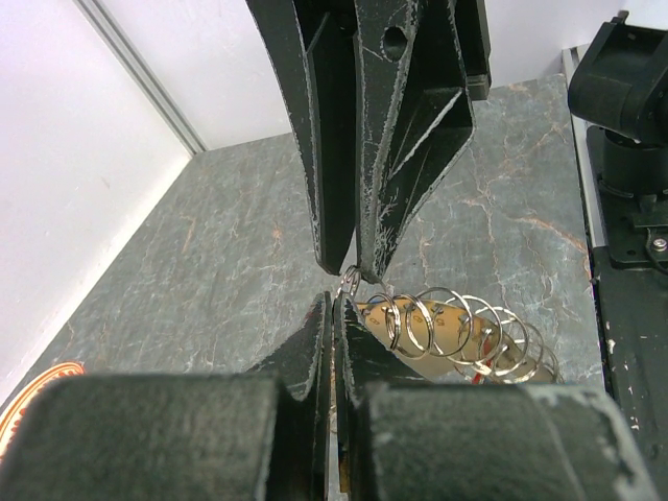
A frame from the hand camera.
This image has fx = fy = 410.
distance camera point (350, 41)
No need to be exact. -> 15 cm
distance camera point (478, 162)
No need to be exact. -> 50 cm
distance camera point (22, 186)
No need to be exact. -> 61 cm
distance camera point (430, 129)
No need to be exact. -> 15 cm
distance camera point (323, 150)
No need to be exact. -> 15 cm
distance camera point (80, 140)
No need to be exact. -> 69 cm
